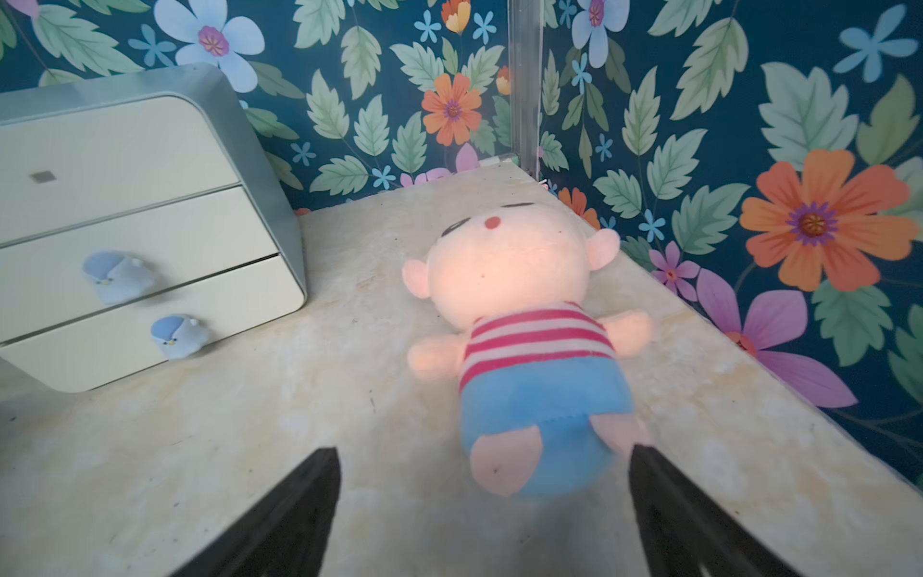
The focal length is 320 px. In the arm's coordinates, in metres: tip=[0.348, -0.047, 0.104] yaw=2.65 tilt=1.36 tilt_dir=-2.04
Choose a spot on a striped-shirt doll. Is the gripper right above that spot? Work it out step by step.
Striped-shirt doll: pixel (530, 320)
Spot straight below the gripper: (494, 563)
Gap right in the image ≈ 0.027 m
Gap up in the image ≈ 0.079 m
Image right, in the arm's axes = (cos(yaw), sin(yaw)) = (cos(2.65), sin(2.65)) = (-0.882, 0.472)
Image up, in the arm's axes = (-sin(yaw), cos(yaw)) = (-0.472, -0.882)
Move = gap right * image right + gap up * image up = 0.027 * (-0.882, 0.472) + 0.079 * (-0.472, -0.882) = (-0.061, -0.057) m
Goal = tip + move = (0.348, -0.047) + (-0.061, -0.057) = (0.287, -0.104) m
Length of the move = sqrt((-0.061)^2 + (-0.057)^2) = 0.083 m
Lined up (within 0.02 m)? 0.083 >= 0.02, so no
